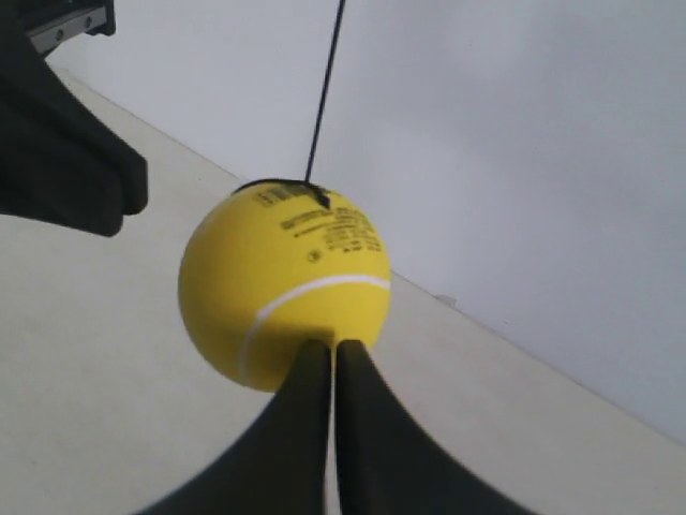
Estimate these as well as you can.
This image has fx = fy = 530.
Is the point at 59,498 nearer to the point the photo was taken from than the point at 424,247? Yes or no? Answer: Yes.
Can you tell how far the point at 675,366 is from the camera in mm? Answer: 407 millimeters.
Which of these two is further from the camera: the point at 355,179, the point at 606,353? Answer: The point at 355,179.
